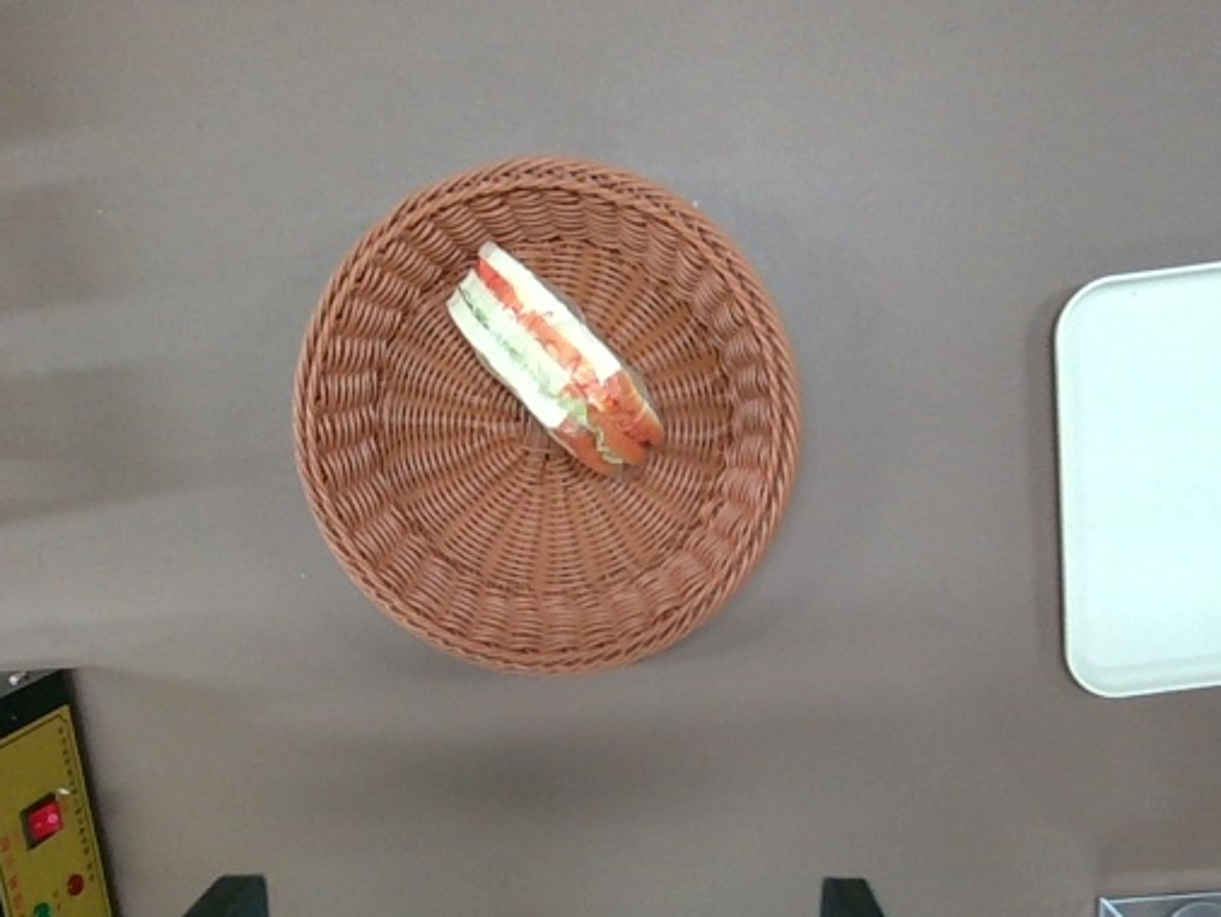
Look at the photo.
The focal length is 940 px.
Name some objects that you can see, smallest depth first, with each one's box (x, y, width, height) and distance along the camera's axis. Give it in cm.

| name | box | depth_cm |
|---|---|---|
| wrapped sandwich | [449, 241, 215, 234] | 48.7 |
| round wicker basket | [294, 157, 505, 516] | 59.2 |

